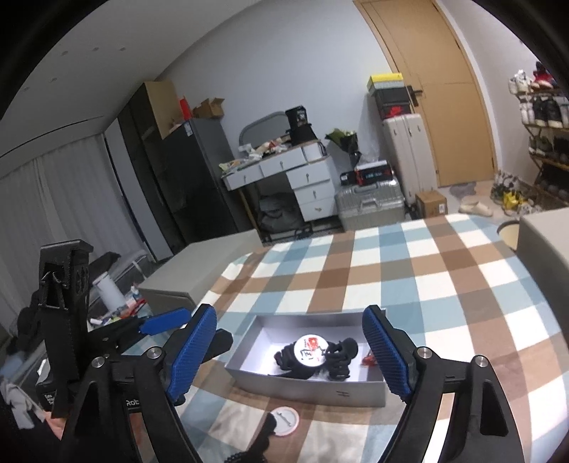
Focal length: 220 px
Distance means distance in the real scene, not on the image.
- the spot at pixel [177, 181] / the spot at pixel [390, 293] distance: 2.39 meters.
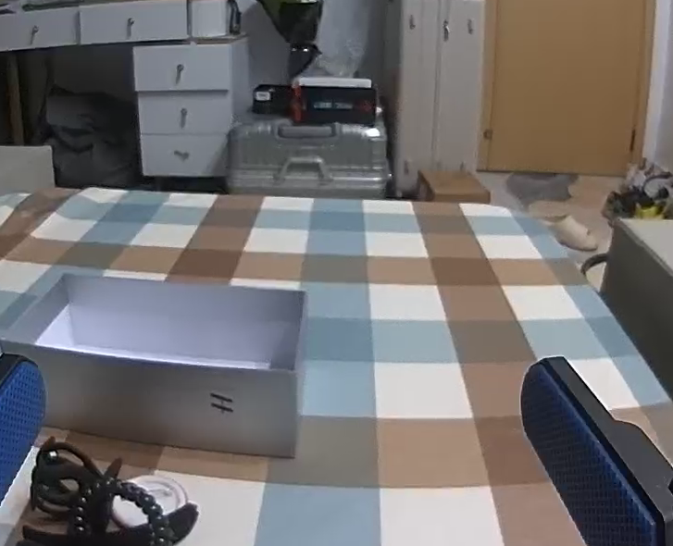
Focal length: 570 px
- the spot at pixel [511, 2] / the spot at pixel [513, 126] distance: 0.53 meters.
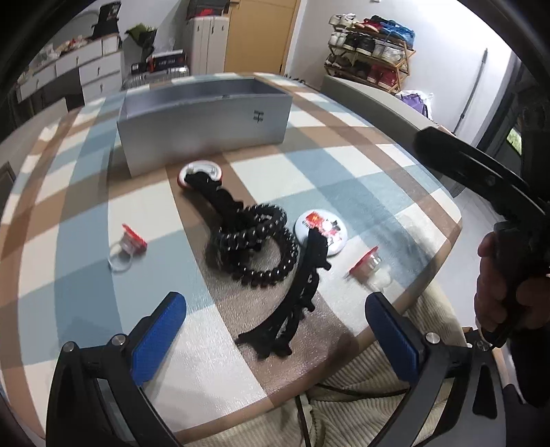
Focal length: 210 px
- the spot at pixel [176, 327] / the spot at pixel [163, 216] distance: 0.09 meters.
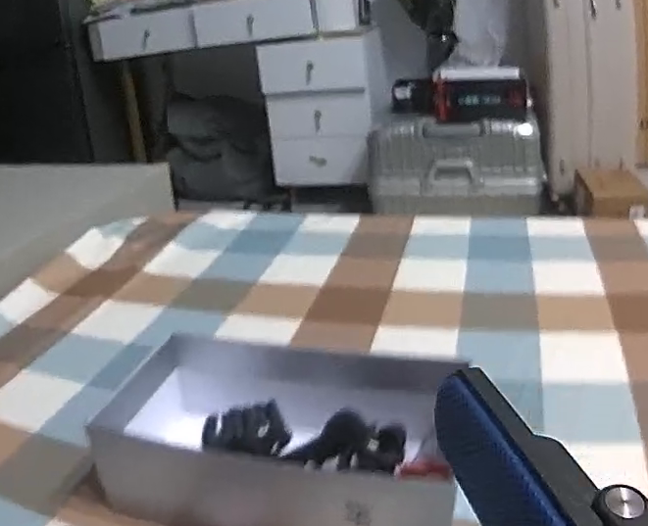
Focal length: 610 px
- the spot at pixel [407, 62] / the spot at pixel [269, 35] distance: 0.57 meters.
